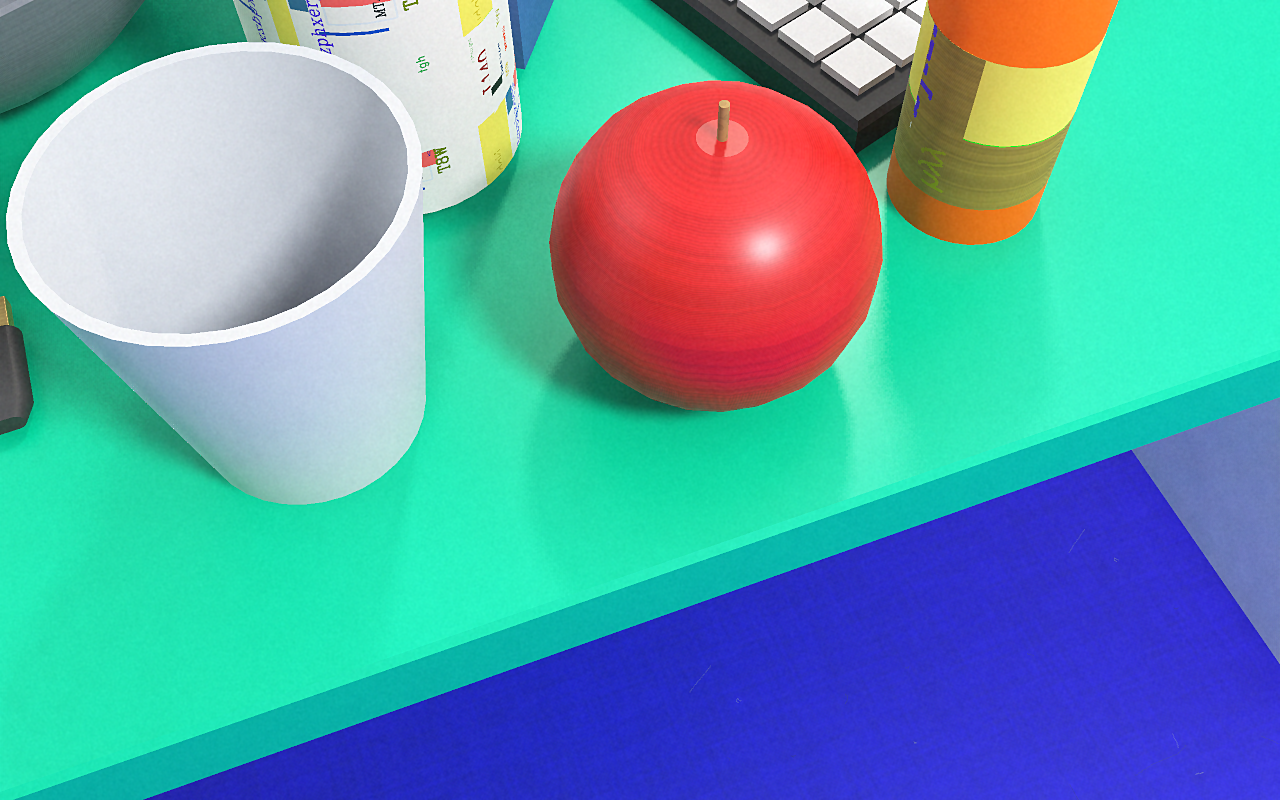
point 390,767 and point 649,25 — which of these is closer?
point 649,25

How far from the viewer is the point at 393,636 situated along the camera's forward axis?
291 millimetres

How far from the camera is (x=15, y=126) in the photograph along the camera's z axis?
0.385m

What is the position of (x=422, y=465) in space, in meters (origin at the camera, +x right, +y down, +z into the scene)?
(-0.056, 0.017, 0.317)

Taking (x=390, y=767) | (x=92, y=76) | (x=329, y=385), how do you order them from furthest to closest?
(x=390, y=767) > (x=92, y=76) > (x=329, y=385)

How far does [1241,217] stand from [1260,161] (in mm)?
25

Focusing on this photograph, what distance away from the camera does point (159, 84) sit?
27.5 centimetres

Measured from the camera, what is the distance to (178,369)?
240 mm

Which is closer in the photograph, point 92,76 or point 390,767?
point 92,76

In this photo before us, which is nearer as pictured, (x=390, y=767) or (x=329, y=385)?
(x=329, y=385)

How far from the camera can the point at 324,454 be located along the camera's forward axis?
287 mm

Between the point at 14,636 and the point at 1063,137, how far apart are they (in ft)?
0.974

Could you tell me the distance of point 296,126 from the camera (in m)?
0.290

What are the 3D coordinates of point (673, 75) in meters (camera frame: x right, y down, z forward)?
(0.011, -0.105, 0.396)

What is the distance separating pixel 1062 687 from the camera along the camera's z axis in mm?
946

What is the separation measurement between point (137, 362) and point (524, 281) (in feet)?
0.428

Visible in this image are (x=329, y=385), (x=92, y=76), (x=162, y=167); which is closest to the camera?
(x=329, y=385)

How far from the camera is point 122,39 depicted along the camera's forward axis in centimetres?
40.7

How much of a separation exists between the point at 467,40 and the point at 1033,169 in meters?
0.156

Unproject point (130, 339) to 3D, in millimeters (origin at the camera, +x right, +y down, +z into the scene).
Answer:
(-97, -11, 232)

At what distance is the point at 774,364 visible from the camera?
11.04 inches

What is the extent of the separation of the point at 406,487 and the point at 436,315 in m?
0.055

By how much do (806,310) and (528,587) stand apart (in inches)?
3.75
